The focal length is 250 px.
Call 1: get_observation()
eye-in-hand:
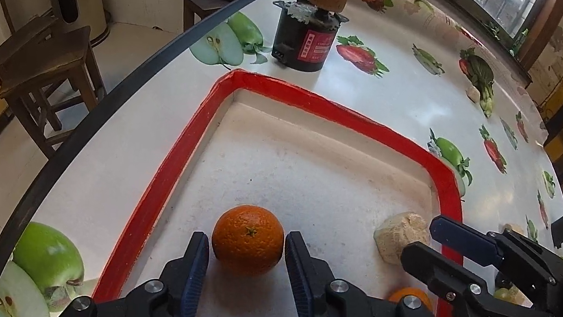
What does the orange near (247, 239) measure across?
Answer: 33 millimetres
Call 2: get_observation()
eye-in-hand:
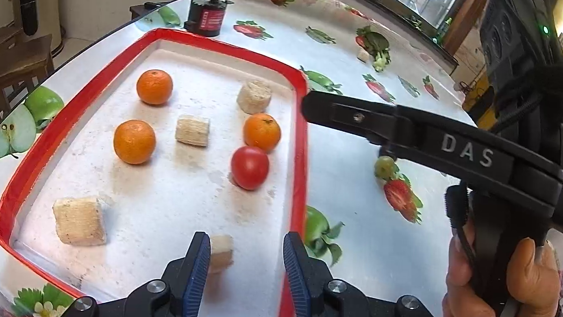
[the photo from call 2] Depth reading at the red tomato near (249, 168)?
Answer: 188 millimetres
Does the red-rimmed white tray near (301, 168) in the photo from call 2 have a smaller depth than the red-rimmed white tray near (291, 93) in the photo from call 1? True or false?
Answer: false
